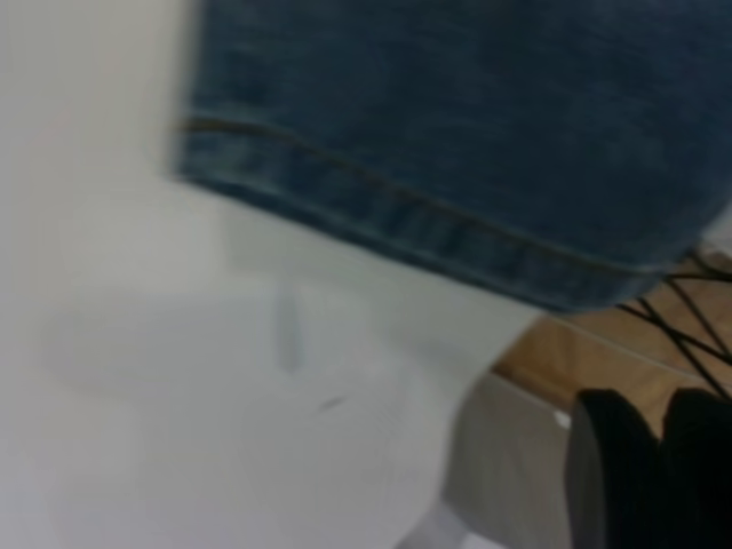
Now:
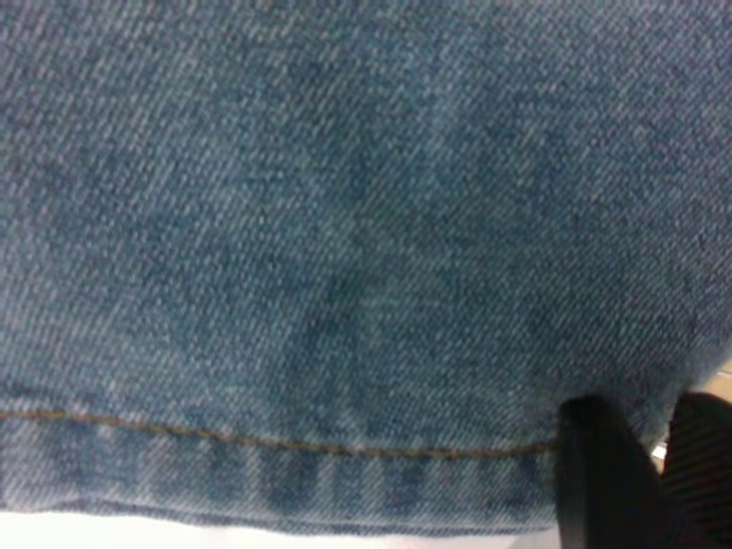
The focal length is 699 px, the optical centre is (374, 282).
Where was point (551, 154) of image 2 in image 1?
out of view
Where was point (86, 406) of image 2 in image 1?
[452, 203]
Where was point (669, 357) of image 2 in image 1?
out of view
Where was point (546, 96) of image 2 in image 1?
out of view
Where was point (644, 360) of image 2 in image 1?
out of view
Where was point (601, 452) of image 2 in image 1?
on the gripper
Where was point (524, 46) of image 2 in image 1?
out of view
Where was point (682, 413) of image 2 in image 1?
on the gripper
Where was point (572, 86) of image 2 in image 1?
out of view
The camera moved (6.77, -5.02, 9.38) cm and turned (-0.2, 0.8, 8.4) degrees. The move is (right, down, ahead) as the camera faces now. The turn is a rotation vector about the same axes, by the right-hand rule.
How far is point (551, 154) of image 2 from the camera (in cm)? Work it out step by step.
In image 1: out of view, so can't triangulate
Depth: about 11.1 cm
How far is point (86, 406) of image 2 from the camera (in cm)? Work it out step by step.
In image 1: (452, 203)
Lens distortion: small
With the camera's turn undone = (452, 203) rotated by (0.2, -0.8, -8.4) degrees = (430, 191)
Disparity in x = 430 - 86 = 344 px
Pixels from centre = 430 - 374 = 56 px
Depth = (focal length * move right - pixels from centre * move ahead) / disparity = (699 * 6.77 - 56 * 9.38) / 344 = (4732.23 - 525.28) / 344 = 4206.95 / 344 = 12.2 cm
